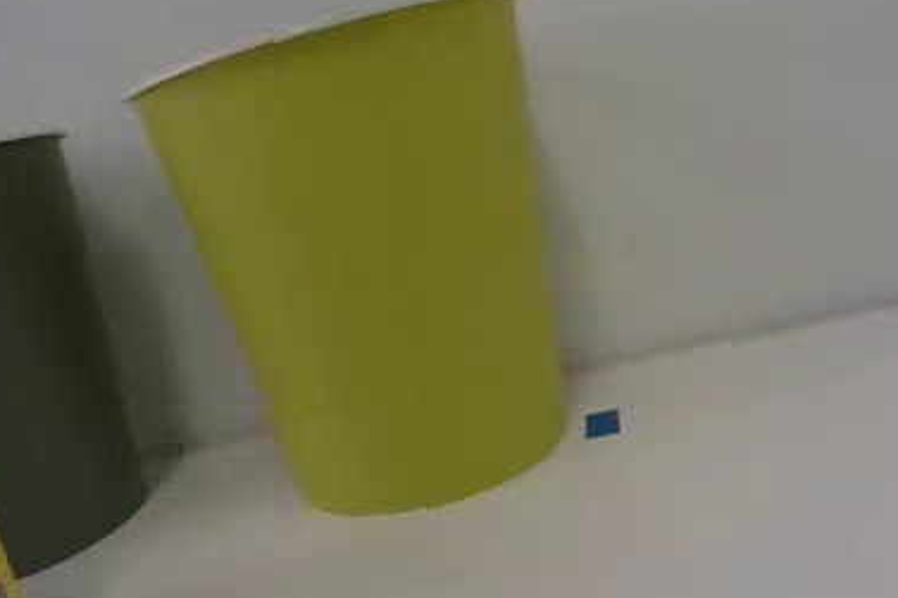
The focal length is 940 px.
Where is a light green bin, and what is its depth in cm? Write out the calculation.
Location: (377, 232)
Edge pixels: (318, 30), (433, 502)
Apparent span = √((433 − 318)² + (502 − 30)²) = 486 px
Real span ≈ 22.7 cm
Depth = focal length × real span ÷ apparent span = 940 × 22.7 ÷ 486 = 43.9 cm
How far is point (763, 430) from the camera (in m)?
0.443
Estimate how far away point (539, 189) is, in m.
0.581
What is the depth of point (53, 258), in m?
0.531
